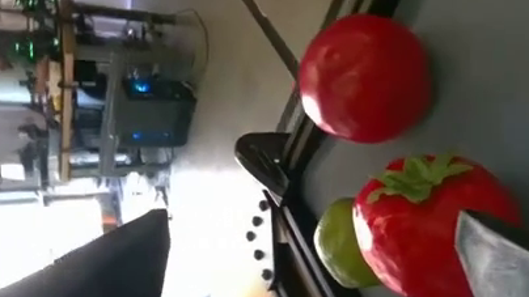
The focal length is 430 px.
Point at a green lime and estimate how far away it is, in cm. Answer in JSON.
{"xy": [335, 242], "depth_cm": 23.8}
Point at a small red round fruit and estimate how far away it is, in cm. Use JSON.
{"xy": [365, 77], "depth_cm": 20.5}
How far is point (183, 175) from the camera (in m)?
3.221
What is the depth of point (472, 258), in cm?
9.9
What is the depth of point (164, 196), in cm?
367.9
